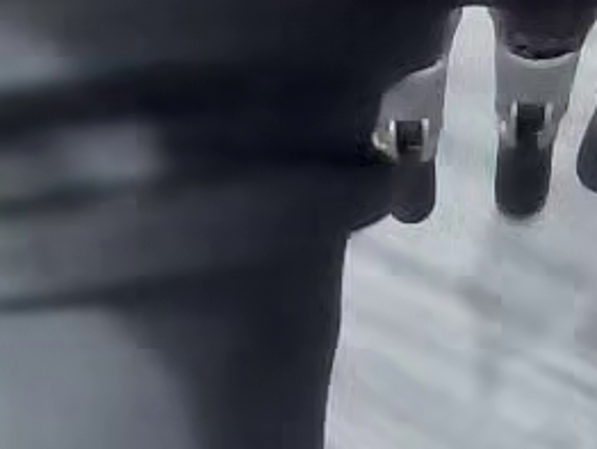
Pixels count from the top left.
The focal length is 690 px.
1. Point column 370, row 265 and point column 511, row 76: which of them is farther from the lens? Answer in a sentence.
That would be point column 370, row 265.
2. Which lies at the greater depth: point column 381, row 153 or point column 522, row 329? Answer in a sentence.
Point column 522, row 329 is the more distant one.
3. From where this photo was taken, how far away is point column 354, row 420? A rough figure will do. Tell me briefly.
Estimated at 0.65 metres.
